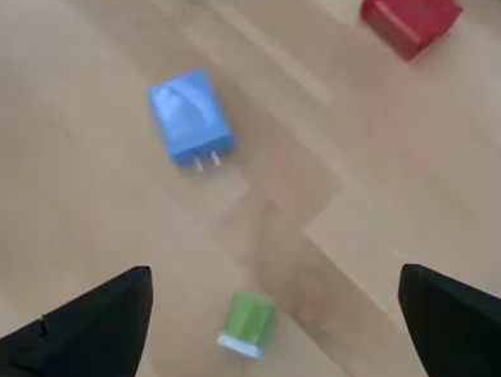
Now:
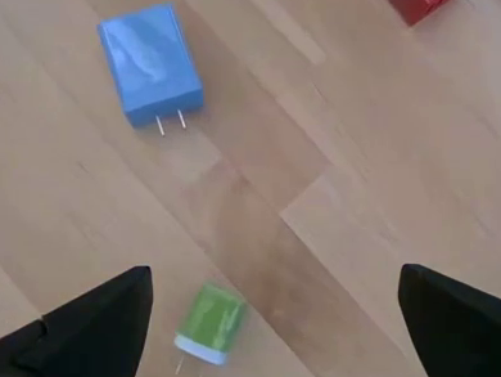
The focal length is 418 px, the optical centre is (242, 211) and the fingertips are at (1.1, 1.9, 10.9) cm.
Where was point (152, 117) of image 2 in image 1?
[192, 158]
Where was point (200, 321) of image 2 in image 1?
[239, 323]
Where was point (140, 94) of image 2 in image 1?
[182, 141]
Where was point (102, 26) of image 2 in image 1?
[149, 90]
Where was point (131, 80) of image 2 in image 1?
[174, 130]
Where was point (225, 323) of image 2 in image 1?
[259, 324]
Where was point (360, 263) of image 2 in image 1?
[375, 268]
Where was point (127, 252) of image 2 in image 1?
[178, 270]
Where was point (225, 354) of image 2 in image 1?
[260, 349]
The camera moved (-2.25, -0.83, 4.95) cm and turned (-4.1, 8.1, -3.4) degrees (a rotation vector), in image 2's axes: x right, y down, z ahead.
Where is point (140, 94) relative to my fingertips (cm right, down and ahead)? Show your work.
Same point in image 1: (182, 141)
Lens distortion: small
With the camera's turn undone = (182, 141) rotated by (4.1, -8.1, 3.4) degrees = (124, 102)
Disparity in x = 124 − 140 = -16 px
Pixels from centre = 124 − 242 = -118 px
Depth = (focal length × move right − pixels from centre × move ahead) / disparity = (418 × (-2.25) − (-118) × 4.95) / (-16) = (-940.5 − (-584.1)) / (-16) = -356.4 / (-16) = 22.3 cm
Right of the camera = (x − centre x) × depth / focal length = (140 − 242) × 22.3 / 418 = -5.4 cm
Down from the camera = (y − centre y) × depth / focal length = (94 − 211) × 22.3 / 418 = -6.2 cm
From the fingertips = (right, down, depth) − fingertips = (-5.4, -6.2, 22.3) − (1.1, 1.9, 10.9) = (-6.5, -8.1, 11.4) cm
Between the fingers? no
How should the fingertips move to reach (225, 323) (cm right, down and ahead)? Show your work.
Same point in image 1: (259, 324)
Lens distortion: small
With the camera's turn undone = (259, 324) rotated by (4.1, -8.1, 3.4) degrees = (194, 292)
Disparity in x = 194 − 225 = -31 px
Pixels from centre = 194 − 242 = -48 px
Depth = (focal length × move right − pixels from centre × move ahead) / disparity = (418 × (-2.25) − (-48) × 4.95) / (-31) = (-940.5 − (-237.6)) / (-31) = -702.9 / (-31) = 22.7 cm
Right of the camera = (x − centre x) × depth / focal length = (225 − 242) × 22.7 / 418 = -0.9 cm
Down from the camera = (y − centre y) × depth / focal length = (323 − 211) × 22.7 / 418 = 6.1 cm
From the fingertips = (right, down, depth) − fingertips = (-0.9, 6.1, 22.7) − (1.1, 1.9, 10.9) = (-2.0, 4.2, 11.8) cm
Between the fingers? no
